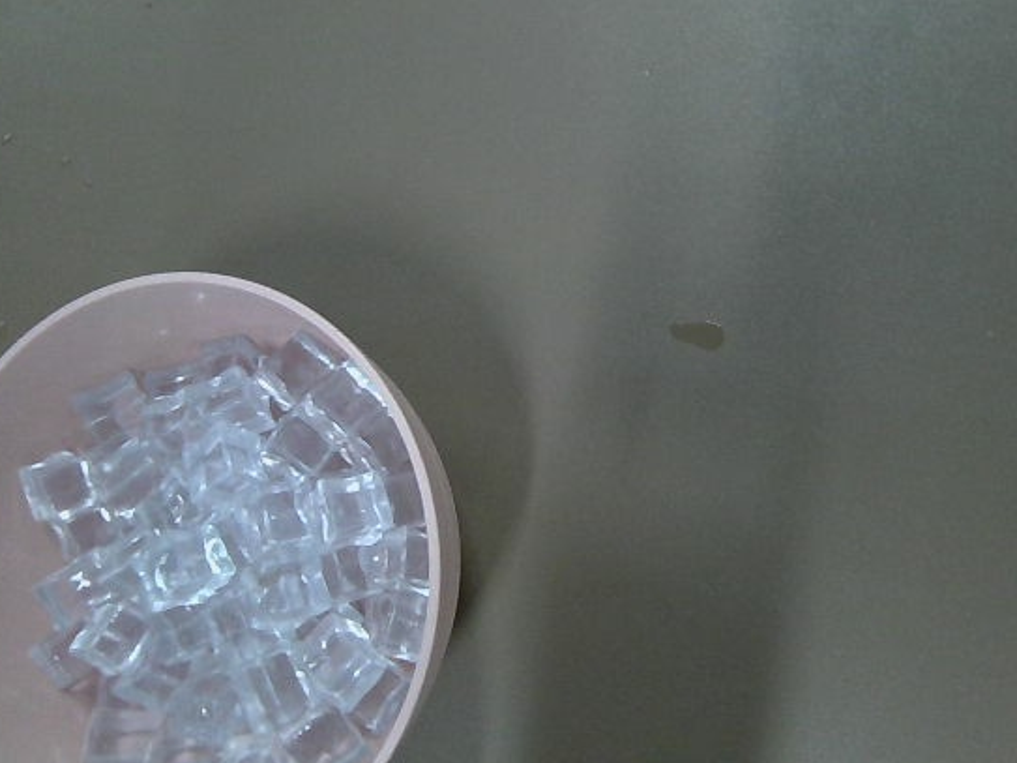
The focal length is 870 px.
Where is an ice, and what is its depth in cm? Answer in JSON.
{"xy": [57, 486], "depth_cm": 34.1}
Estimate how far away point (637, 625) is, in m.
0.340
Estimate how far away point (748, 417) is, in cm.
34.0
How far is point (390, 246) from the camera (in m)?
0.386
